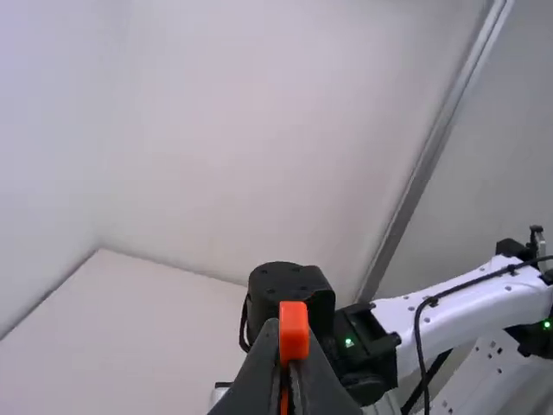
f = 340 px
Between the surface at (521, 31) and the surface at (262, 296), the object deeper in the scene is the surface at (521, 31).
Between the surface at (174, 286) and the surface at (524, 298), the object deeper in the scene is the surface at (174, 286).
The distance from the camera to the surface at (184, 250) comes out to 984 mm.
The surface at (445, 270) appears at a camera distance of 980 mm.
The z-distance from the camera to the surface at (422, 226) is 928 mm.
